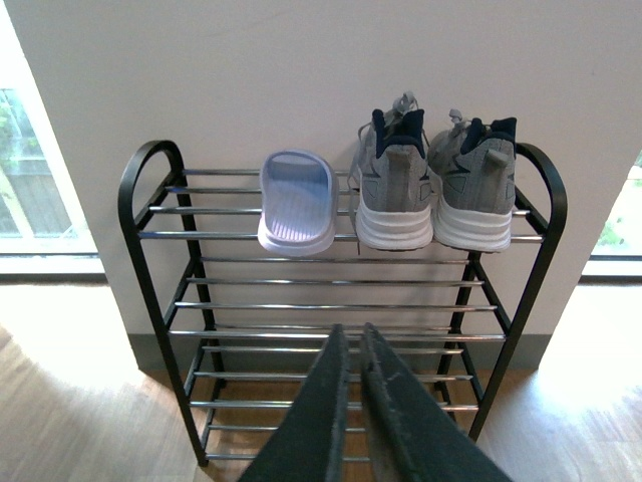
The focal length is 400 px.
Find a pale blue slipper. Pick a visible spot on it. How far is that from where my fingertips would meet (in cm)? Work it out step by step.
Where the fingertips would meet: pixel (352, 335), depth ≈ 10.0 cm
Pale blue slipper: pixel (298, 201), depth ≈ 47.9 cm
Forward = object depth - fingertip depth = 47.9 - 10.0 = 37.9 cm
Right of the fingertips ≈ -3.5 cm
Down from the fingertips ≈ -7.6 cm
Total distance = √(forward² + right² + down²) = √(37.9² + (-3.5)² + (-7.6)²) = 38.8 cm
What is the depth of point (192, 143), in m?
0.590
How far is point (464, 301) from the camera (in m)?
0.731
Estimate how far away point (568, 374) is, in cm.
95.9
